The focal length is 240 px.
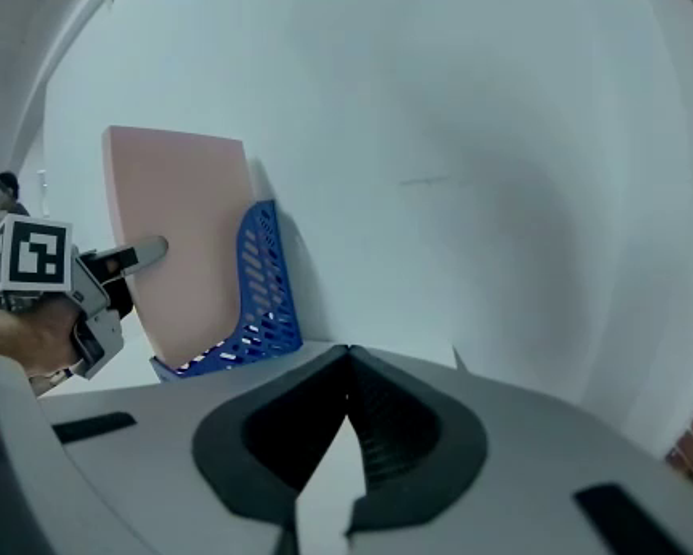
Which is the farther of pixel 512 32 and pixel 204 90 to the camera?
pixel 204 90

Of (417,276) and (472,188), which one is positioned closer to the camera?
(472,188)

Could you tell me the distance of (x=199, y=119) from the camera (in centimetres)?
41.5

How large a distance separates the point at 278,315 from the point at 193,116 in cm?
48.0

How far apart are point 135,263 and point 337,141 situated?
0.344 m

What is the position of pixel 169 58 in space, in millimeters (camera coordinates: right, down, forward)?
(-461, -530, 375)

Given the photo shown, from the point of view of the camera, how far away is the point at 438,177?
1.146ft

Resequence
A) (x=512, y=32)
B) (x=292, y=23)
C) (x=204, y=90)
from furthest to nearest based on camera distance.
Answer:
(x=204, y=90) → (x=292, y=23) → (x=512, y=32)

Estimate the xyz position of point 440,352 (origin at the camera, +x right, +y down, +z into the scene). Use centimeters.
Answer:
(17.1, 14.1, 43.3)

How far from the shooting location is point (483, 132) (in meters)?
0.304

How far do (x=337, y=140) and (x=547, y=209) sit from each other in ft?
1.229

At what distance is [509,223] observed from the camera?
0.346 metres

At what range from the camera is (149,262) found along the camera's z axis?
0.240m

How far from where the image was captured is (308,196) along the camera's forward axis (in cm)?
41.6

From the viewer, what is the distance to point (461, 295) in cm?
41.0

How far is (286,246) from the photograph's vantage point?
0.463 meters

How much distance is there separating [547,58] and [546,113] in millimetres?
100

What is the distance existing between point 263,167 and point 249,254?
0.572 ft

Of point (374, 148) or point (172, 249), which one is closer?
point (172, 249)

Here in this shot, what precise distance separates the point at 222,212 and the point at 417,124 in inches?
13.41

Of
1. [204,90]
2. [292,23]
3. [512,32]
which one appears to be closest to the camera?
[512,32]

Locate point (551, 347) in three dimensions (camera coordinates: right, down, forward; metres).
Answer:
(0.401, 0.154, 0.400)

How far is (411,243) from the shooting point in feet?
1.311
